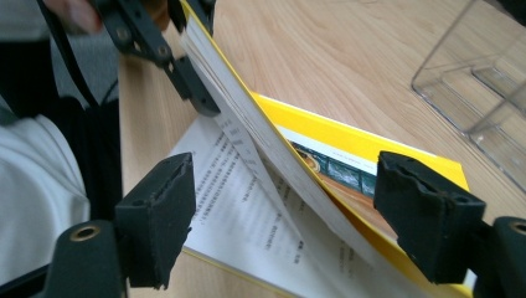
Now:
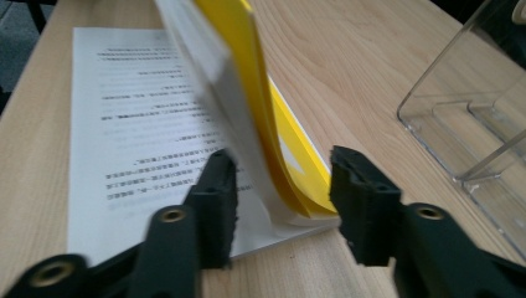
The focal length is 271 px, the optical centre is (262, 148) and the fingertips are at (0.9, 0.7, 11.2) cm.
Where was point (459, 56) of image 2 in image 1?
[466, 25]
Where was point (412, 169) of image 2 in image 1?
[428, 129]
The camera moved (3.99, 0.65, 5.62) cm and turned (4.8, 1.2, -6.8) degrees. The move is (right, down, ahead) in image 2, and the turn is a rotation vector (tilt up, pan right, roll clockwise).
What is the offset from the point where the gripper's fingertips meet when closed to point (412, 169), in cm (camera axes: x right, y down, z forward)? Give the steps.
Match in image 1: (428, 129)
Lens distortion: small
With the camera's turn undone = (428, 129) rotated by (-4.8, -1.2, 6.8) degrees = (420, 171)
Shift in x = 420 - 412 = 8 px, too small to triangulate
Depth by eye ≈ 21.0 cm
Right of the camera = (x - centre x) * depth / focal length = (412 - 262) * 21.0 / 271 = 11.6 cm
Down from the camera = (y - centre y) * depth / focal length = (169 - 148) * 21.0 / 271 = 1.6 cm
From the fingertips = (right, down, depth) - fingertips = (11.6, 1.6, 21.0) - (0.9, 0.7, 11.2) = (10.7, 0.9, 9.8) cm
Between the fingers? no
